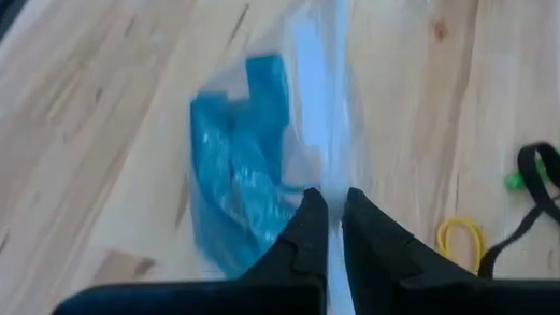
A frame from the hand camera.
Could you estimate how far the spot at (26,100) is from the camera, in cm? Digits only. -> 21.9
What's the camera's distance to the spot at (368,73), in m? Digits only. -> 0.260
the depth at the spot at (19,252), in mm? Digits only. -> 198
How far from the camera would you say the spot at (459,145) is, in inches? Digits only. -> 10.0
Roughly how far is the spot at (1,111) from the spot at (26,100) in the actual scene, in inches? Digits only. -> 0.5
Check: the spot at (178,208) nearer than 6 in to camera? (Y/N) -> N.
